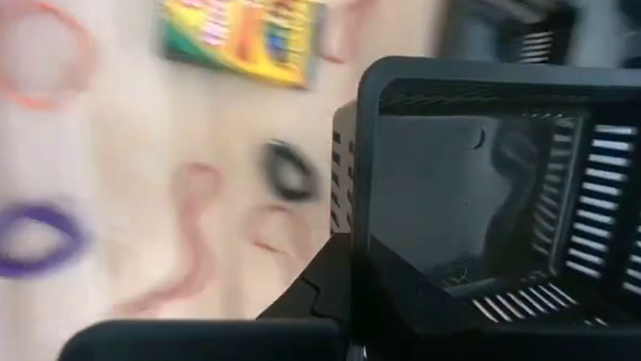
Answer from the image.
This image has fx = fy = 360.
(1) does the surface at (196, 28) sit closer to the lens than the surface at (528, 236) does
Solution: Nope.
(2) does the surface at (521, 289) sit closer to the lens than the surface at (20, 340) does
Solution: Yep.
(3) does the surface at (354, 235) sit closer to the lens than the surface at (66, 119) does
Solution: Yep.
(4) Can you tell how far the surface at (410, 62) is from the camera, in m?
Solution: 0.083 metres.
(5) The surface at (196, 28) to the surface at (354, 235), how far, in m?
Solution: 0.226 metres.
